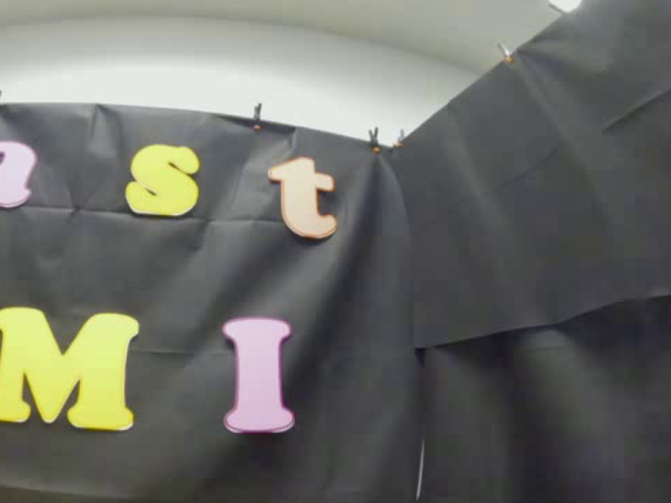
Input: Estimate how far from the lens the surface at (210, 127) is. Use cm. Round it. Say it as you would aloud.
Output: One hundred twenty-seven centimetres
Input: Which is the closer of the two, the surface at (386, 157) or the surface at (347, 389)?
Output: The surface at (347, 389)
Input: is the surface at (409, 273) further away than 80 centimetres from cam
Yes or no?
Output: Yes
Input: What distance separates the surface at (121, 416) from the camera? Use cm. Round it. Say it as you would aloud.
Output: Eighty-one centimetres
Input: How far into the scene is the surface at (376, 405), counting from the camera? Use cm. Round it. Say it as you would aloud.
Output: One hundred six centimetres
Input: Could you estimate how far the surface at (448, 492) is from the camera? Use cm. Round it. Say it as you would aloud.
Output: Eighty-eight centimetres
